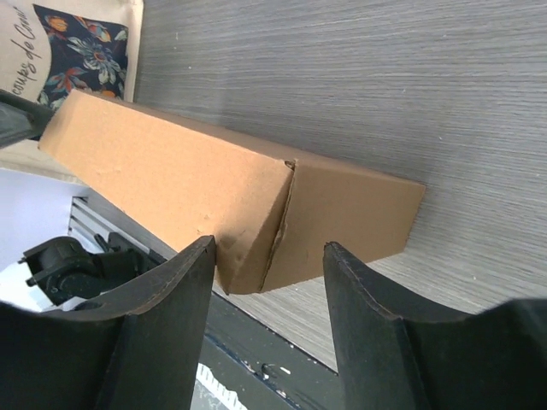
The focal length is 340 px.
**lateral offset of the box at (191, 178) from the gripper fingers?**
left: 39mm

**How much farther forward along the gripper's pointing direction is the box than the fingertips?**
approximately 33mm

